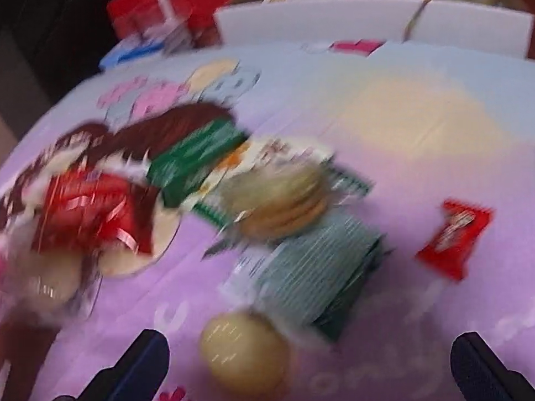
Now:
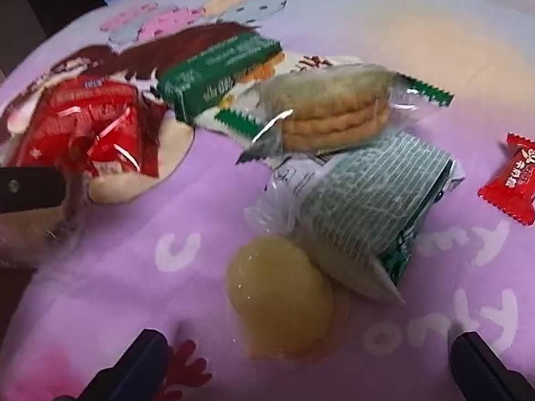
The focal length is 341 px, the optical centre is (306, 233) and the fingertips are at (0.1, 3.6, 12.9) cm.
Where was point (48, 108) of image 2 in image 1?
[59, 196]
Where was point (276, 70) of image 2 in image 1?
[242, 159]
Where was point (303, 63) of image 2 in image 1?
[264, 151]
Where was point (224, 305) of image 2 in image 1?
[206, 359]
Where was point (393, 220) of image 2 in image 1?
[323, 295]
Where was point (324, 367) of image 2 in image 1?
out of view
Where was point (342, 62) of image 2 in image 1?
[296, 149]
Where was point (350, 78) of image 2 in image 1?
[287, 181]
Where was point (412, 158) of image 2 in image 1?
[343, 241]
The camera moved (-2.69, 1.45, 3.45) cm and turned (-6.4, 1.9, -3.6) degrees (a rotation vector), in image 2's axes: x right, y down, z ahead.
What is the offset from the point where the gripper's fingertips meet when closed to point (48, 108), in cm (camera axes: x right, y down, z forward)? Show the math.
In image 1: (59, 196)
Lens distortion: too large to triangulate
Depth by eye: about 13.2 cm
Right of the camera: about -13.6 cm
Down from the camera: about -6.6 cm
Offset = (right, down, depth) - fingertips = (-13.6, -6.6, 13.2) - (0.1, 3.6, 12.9) = (-13.7, -10.2, 0.3) cm
Would closing now pinch that exact spot? no
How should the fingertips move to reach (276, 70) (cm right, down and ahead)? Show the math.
In image 1: (242, 159)
Lens distortion: too large to triangulate
Depth by eye: about 16.8 cm
Right of the camera: about -1.6 cm
Down from the camera: about -8.7 cm
Offset = (right, down, depth) - fingertips = (-1.6, -8.7, 16.8) - (0.1, 3.6, 12.9) = (-1.7, -12.3, 3.9) cm
Would closing now pinch that exact spot? no
